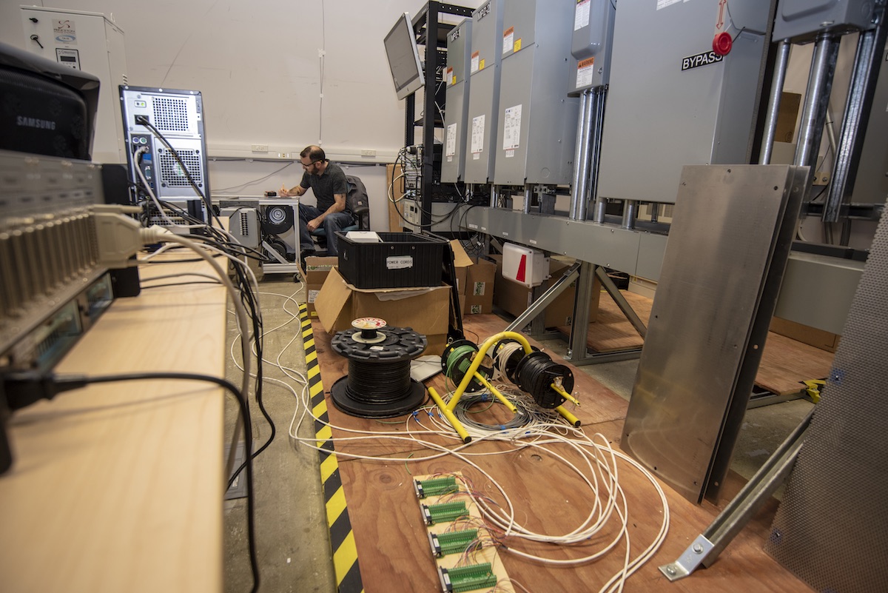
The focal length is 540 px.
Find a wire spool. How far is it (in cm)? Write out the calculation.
Position in the image: (377, 369)
Endpoints: (377, 317), (378, 417)
Span in pixels = √((378 - 377)² + (417 - 317)²) = 100 px
Physical span ≈ 32.7 cm
Distance = focal length × physical span / span in pixels = 540 × 32.7 / 100 = 176.6 cm
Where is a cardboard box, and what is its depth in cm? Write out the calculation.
Position in the image: (385, 308)
Endpoints: (316, 299), (448, 317)
Span in pixels = √((448 - 316)² + (317 - 299)²) = 133 px
Physical span ≈ 54.0 cm
Distance = focal length × physical span / span in pixels = 540 × 54.0 / 133 = 219.2 cm
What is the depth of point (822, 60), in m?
1.292
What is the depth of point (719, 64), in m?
1.410
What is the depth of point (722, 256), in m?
1.354
